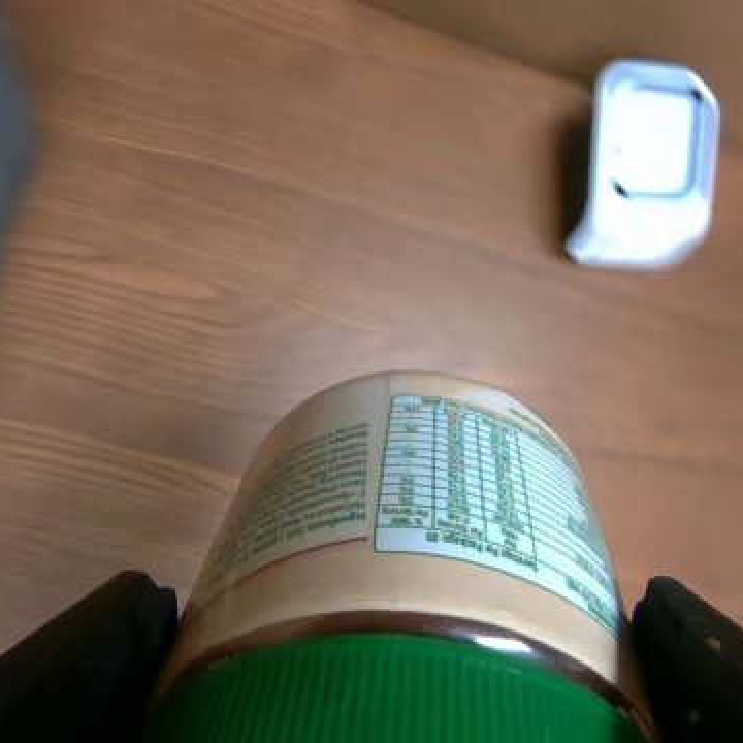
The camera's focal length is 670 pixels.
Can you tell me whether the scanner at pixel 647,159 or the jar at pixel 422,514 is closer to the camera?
the jar
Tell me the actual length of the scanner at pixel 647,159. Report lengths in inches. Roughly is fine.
6 inches
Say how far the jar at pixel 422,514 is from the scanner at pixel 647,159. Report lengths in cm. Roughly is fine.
47 centimeters
